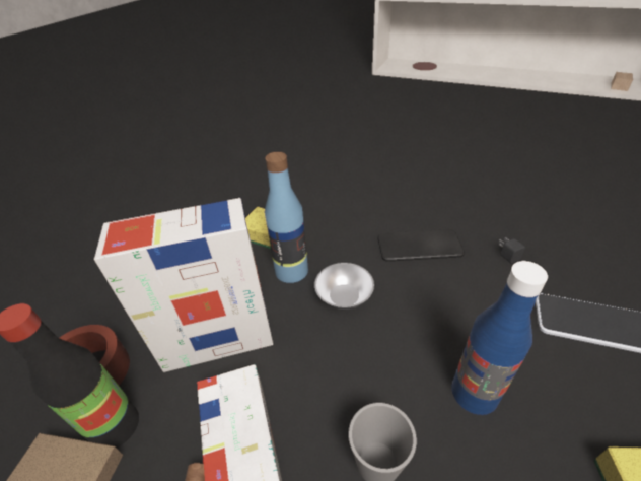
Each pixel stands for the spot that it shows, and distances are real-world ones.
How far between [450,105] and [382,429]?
1.056 metres

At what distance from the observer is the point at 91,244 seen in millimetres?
780

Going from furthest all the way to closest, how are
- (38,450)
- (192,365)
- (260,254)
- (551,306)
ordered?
(260,254) → (551,306) → (192,365) → (38,450)

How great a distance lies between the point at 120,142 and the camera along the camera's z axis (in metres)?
1.119

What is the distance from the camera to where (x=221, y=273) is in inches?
18.18

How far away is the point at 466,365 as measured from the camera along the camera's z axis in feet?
1.494

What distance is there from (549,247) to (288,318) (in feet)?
1.637

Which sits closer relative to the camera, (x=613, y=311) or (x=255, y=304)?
(x=255, y=304)

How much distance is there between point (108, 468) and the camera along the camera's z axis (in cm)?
44.6

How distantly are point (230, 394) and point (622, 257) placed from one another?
0.702 metres

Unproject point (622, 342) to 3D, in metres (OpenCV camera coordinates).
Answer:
(0.432, 0.146, 0.547)

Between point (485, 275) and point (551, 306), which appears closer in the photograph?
point (551, 306)

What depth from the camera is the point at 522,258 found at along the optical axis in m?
0.693

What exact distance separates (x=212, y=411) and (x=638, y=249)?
0.770 meters

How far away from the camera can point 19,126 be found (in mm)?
1241

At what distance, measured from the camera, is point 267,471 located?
1.282 ft

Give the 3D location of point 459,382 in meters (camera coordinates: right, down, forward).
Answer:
(0.175, 0.178, 0.480)
